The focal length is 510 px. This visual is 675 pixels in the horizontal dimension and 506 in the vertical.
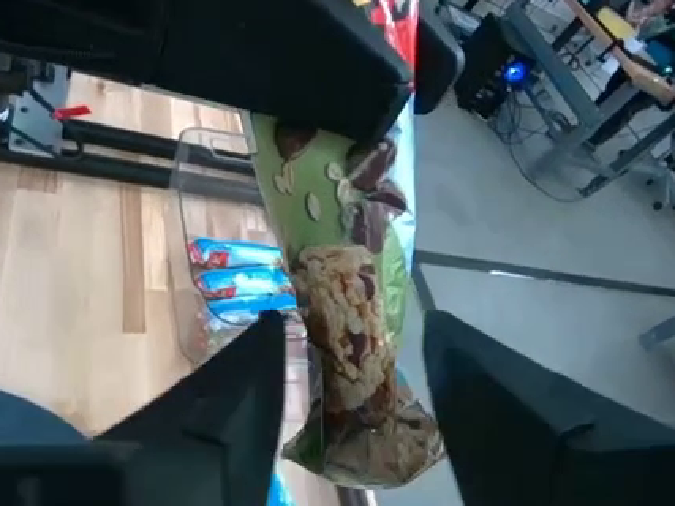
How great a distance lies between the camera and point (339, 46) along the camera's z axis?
70 mm

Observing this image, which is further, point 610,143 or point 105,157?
point 610,143

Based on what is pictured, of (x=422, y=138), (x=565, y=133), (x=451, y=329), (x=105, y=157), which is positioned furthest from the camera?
(x=565, y=133)

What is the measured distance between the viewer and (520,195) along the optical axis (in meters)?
3.135

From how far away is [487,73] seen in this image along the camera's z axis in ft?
11.023

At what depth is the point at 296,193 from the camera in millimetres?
83

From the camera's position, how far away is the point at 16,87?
0.479 m

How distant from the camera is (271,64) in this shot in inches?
2.93

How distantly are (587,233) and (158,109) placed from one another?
3134 millimetres

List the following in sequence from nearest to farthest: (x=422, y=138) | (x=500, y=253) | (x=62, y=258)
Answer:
(x=62, y=258)
(x=500, y=253)
(x=422, y=138)

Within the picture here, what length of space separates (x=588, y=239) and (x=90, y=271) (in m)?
3.242

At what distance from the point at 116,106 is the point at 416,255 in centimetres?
172.4

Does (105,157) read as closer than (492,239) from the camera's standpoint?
Yes

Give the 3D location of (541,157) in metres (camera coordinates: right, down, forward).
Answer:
(1.340, -0.631, 3.425)

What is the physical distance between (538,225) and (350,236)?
3150 mm

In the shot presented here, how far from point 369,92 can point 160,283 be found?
1.720ft

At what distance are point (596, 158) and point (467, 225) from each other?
139.8 centimetres

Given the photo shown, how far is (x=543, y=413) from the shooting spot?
66 millimetres

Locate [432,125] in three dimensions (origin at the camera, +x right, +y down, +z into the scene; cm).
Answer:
(57.0, -76.9, 312.2)

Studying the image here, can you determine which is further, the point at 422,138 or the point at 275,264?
the point at 422,138

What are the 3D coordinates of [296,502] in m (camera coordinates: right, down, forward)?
(-0.039, 0.237, 0.489)

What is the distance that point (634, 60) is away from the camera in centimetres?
292.3

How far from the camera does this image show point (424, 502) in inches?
61.20
